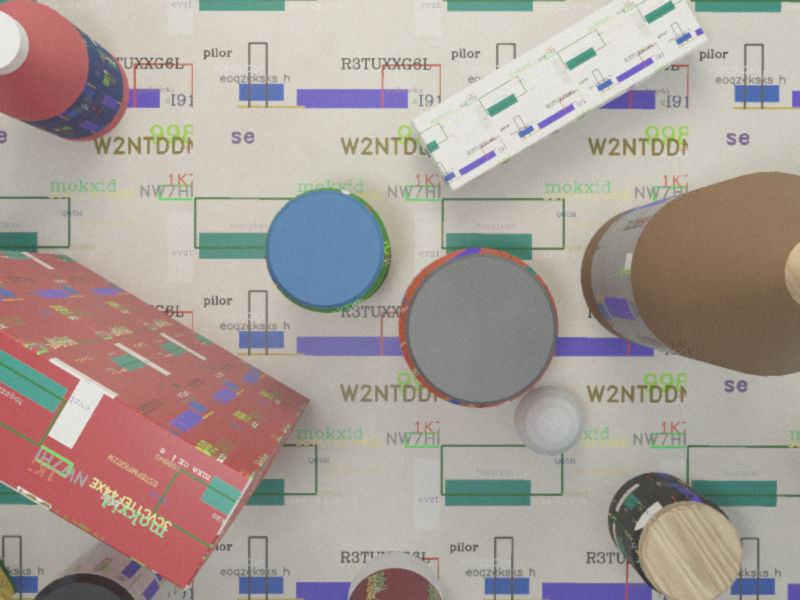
Tell me how wide the jar at (327, 250) is. 6.6 cm.
Farther one, the box at (554, 86) or the jar at (327, 250)? The box.
